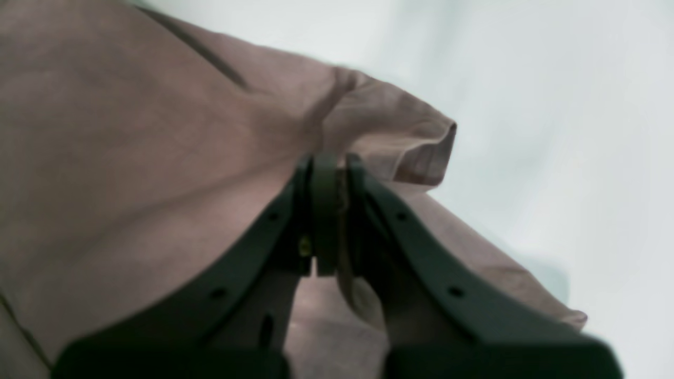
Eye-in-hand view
| Euclidean distance the spot at (590, 161) to the spot at (611, 40) (mm) | 98 |
| measured distance the spot at (91, 352) to the spot at (388, 48) (mm) | 222 |
| further back: the spot at (527, 40) or the spot at (91, 352) | spot at (527, 40) |
| 3D distance between the spot at (379, 55) and the spot at (614, 257) (mm) | 234 |
| estimated depth of the spot at (388, 48) (mm) | 208 |
| depth of the spot at (611, 40) (mm) | 222 |
| measured depth of the spot at (379, 55) (mm) | 208 |
| lens-to-spot at (590, 161) distance (mm) | 218 |
